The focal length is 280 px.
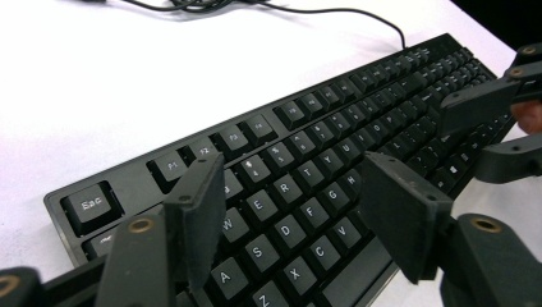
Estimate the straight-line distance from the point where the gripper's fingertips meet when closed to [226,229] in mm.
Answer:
46

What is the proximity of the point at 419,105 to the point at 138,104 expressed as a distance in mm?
222

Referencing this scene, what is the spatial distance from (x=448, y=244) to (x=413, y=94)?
0.708 ft

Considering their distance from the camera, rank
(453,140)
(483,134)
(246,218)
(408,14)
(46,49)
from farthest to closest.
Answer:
1. (408,14)
2. (483,134)
3. (453,140)
4. (46,49)
5. (246,218)

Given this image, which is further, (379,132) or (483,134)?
(483,134)

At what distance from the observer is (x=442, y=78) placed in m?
0.278

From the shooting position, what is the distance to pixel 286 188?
154 millimetres

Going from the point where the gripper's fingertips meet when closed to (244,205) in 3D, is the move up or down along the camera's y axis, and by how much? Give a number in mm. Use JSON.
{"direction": "down", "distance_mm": 19}

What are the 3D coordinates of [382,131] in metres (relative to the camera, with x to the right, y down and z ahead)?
(0.083, -0.017, 0.205)

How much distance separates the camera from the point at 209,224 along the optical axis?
0.265ft

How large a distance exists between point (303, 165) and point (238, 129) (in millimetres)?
44

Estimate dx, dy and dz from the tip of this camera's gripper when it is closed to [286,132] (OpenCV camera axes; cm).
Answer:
(0.1, -2.1, 6.5)

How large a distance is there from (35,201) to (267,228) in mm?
113

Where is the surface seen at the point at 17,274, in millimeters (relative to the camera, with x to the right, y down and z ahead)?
(-46, 22, 50)

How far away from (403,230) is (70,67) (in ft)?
0.676

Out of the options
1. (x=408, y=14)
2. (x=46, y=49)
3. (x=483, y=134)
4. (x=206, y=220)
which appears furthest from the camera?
(x=408, y=14)

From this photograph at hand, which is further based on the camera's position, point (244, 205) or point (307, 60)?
point (307, 60)

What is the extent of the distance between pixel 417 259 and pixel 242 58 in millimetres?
200

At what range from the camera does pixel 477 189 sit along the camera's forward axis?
23.9 cm

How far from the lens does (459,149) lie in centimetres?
22.8

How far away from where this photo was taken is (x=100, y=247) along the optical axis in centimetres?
11.2

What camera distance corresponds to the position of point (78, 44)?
0.186 m

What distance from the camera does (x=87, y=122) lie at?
0.160m

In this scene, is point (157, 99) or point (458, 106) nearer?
point (458, 106)

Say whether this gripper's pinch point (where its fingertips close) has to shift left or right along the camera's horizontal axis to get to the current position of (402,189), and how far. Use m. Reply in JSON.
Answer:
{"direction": "right", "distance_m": 0.028}

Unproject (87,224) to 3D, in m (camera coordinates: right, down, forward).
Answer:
(-0.077, 0.030, 0.116)

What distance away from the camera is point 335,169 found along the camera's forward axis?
0.172 metres
